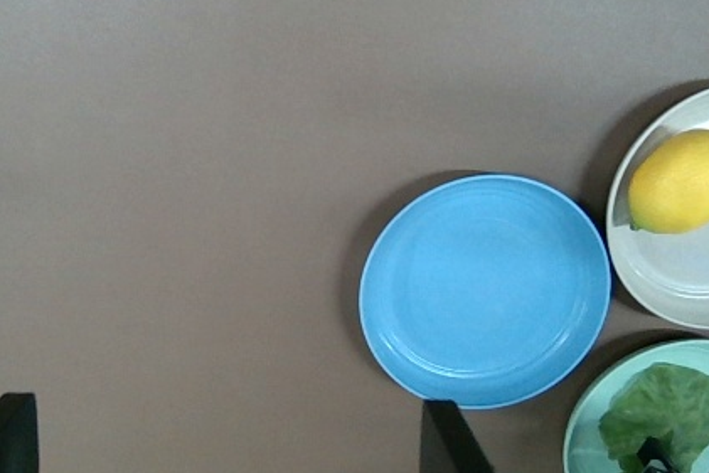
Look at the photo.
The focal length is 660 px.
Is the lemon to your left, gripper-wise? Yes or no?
no
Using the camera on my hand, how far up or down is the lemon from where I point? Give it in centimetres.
3.8 up
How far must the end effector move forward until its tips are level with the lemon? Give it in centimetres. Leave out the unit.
29.0
